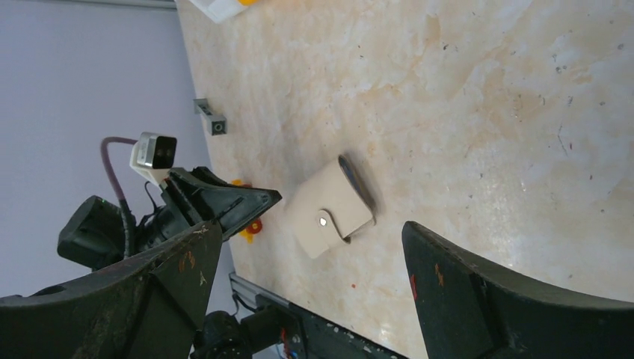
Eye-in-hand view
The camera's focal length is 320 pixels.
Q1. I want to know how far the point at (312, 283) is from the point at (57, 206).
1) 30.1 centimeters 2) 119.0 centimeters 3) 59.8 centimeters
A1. 3

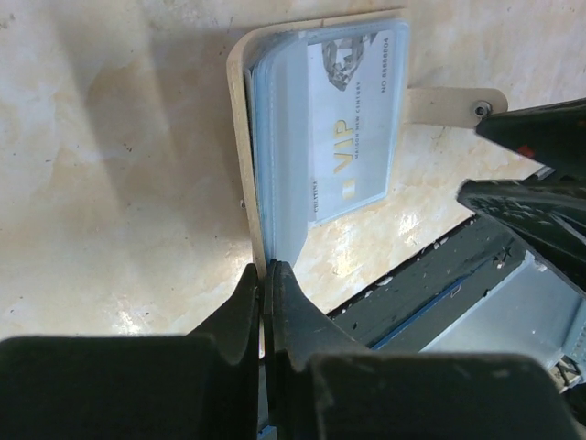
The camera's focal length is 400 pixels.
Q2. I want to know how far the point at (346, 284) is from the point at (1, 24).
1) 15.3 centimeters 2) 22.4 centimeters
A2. 2

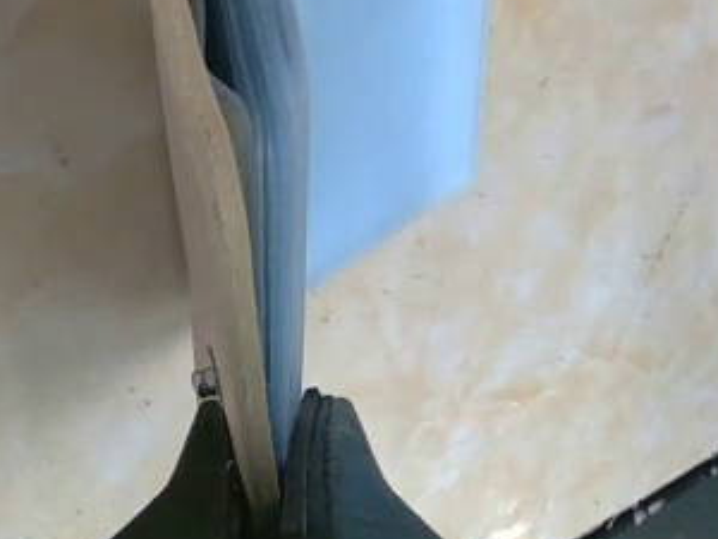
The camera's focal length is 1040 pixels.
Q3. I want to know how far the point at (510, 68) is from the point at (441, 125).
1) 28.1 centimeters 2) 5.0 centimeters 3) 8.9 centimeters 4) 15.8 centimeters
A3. 2

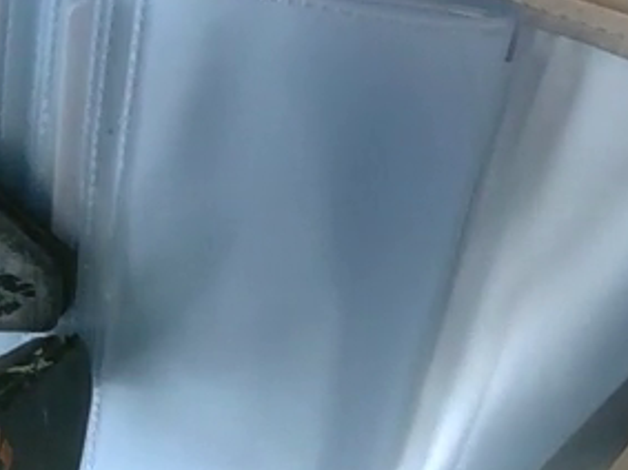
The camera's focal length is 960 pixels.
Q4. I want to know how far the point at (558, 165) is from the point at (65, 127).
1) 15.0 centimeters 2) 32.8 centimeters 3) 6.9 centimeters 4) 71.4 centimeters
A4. 3

